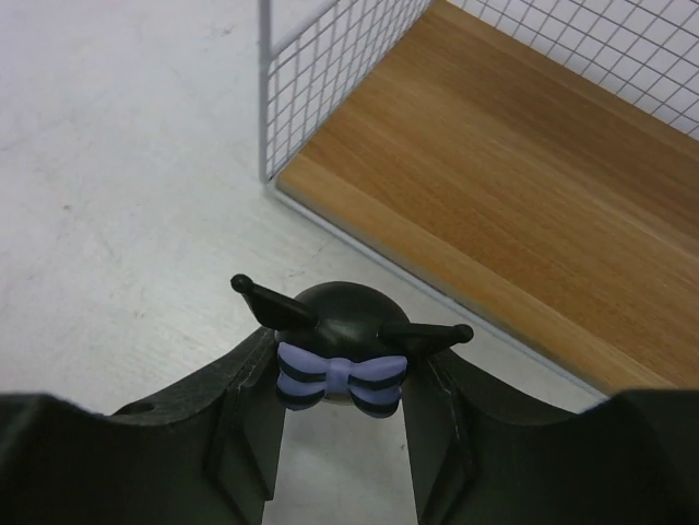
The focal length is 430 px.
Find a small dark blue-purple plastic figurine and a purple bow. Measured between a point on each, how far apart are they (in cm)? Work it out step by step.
Small dark blue-purple plastic figurine: at (351, 343), depth ≈ 10.5 cm
Purple bow: at (309, 376), depth ≈ 10.4 cm
Difference in the image plane ≈ 1.3 cm
Depth difference = 10.5 − 10.4 = 0.1 cm
Distance = √(difference in the image plane² + depth difference²) = √(1.3² + 0.1²) = 1.3 cm
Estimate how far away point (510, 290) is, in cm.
20.2
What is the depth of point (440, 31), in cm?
27.7
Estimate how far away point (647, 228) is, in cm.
23.3
